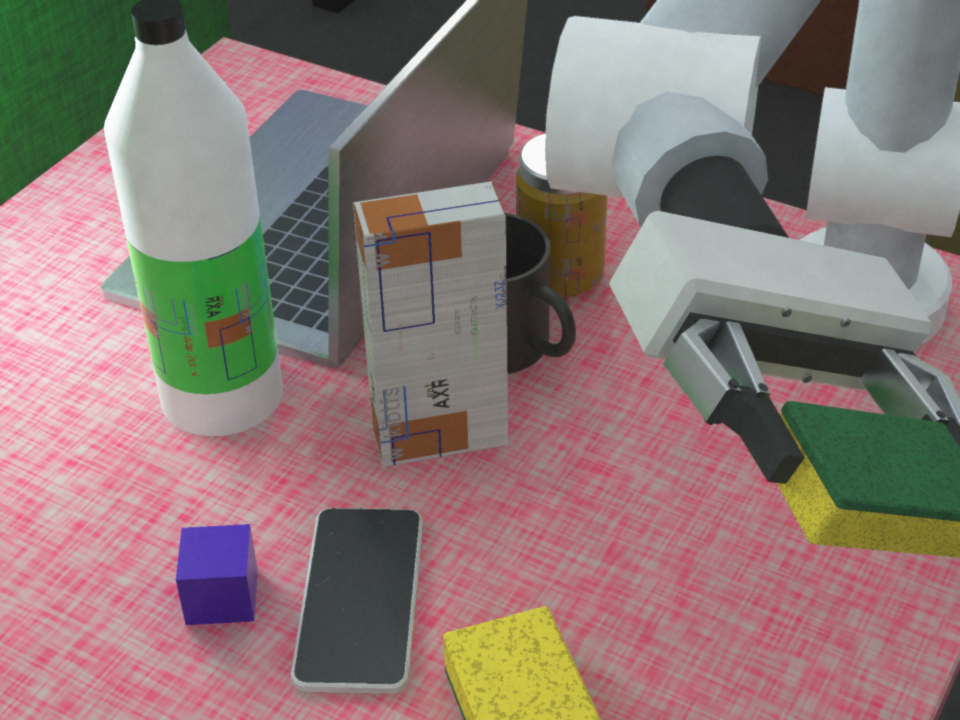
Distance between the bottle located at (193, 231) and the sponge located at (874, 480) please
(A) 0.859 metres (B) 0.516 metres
B

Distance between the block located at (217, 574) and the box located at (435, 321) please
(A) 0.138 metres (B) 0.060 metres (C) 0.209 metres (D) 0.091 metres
C

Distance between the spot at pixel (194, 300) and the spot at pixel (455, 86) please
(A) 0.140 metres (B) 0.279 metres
B

